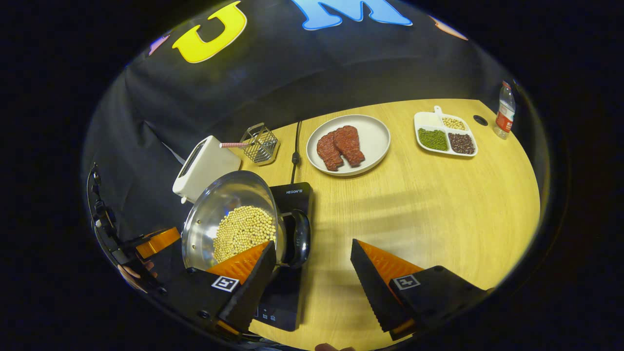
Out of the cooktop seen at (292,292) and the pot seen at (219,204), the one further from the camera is the pot.
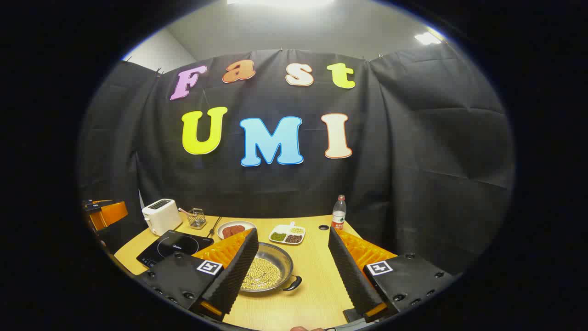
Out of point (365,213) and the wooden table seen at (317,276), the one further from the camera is point (365,213).
